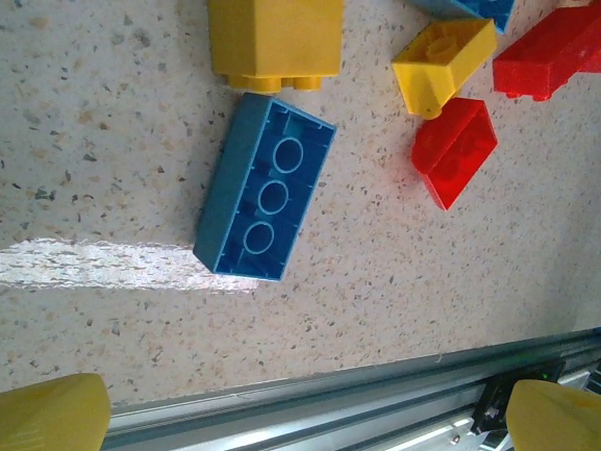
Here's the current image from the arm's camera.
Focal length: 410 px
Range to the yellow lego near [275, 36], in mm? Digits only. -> 116
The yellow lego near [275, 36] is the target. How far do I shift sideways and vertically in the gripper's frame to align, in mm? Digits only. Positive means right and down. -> -10, -75
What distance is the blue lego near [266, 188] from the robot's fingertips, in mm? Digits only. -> 84
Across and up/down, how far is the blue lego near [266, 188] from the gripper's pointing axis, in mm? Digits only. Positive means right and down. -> -16, -24
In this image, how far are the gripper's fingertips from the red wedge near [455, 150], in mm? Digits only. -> 157
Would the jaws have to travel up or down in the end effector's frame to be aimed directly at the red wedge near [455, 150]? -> up
